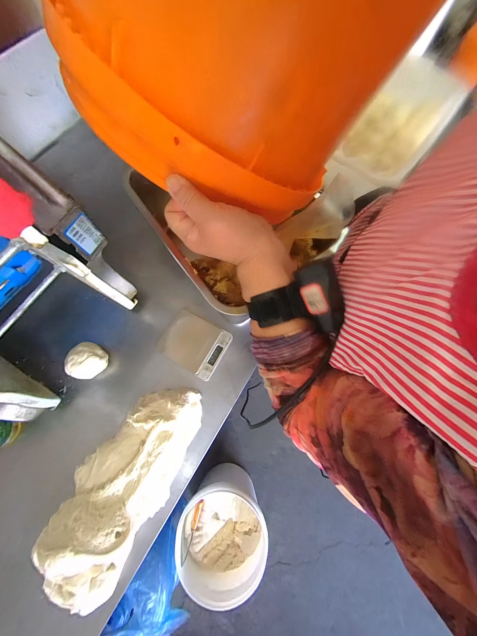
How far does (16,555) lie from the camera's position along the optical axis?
1.168 ft

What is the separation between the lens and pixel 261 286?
0.218 meters

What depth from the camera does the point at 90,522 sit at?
0.313m

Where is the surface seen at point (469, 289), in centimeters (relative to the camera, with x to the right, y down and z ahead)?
(12.6, -1.6, 11.9)

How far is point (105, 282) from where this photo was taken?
37.7 cm

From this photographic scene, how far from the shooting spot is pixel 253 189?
0.201m

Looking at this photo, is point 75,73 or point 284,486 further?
point 284,486

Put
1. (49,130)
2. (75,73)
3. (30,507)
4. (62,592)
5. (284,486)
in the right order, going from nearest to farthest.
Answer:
(75,73) < (62,592) < (30,507) < (49,130) < (284,486)

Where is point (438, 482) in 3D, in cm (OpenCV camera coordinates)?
(10.1, 8.3, 10.9)

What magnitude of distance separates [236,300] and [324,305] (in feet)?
0.577

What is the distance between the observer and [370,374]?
0.150 m

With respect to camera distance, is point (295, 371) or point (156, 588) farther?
point (156, 588)

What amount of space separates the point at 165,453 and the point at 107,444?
11.0 centimetres

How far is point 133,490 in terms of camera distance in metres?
0.347

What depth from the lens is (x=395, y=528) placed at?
12.2 centimetres

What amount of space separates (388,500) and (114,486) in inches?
15.49

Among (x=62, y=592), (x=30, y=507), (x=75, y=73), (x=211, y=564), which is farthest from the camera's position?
(x=211, y=564)

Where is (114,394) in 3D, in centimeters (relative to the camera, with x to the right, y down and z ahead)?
(-23.8, 14.6, 41.6)

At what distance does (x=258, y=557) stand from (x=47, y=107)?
1484mm

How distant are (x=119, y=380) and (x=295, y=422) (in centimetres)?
35.5

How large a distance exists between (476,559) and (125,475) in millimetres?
413

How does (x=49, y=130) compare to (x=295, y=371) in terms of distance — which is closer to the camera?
(x=295, y=371)

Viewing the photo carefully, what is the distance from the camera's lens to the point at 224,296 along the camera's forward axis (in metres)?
0.357
